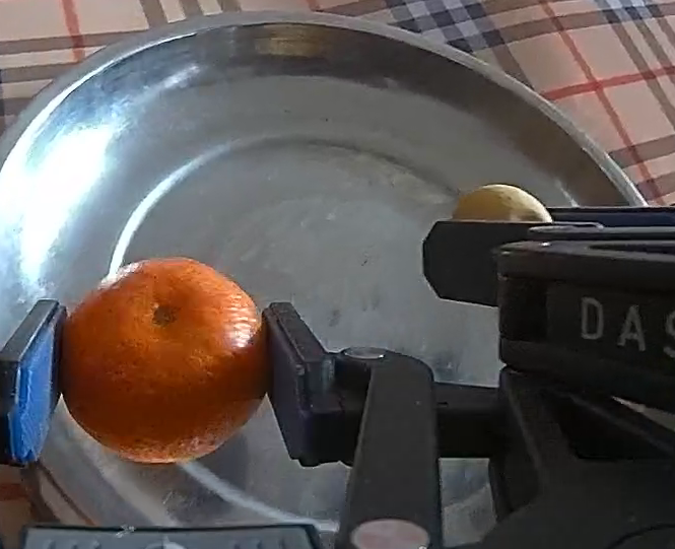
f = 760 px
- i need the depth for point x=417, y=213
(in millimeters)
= 255
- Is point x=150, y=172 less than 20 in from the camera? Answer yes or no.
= Yes.
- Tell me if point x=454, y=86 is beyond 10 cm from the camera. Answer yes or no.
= Yes.
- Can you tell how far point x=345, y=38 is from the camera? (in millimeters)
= 263
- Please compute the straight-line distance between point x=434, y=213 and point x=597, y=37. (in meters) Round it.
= 0.13
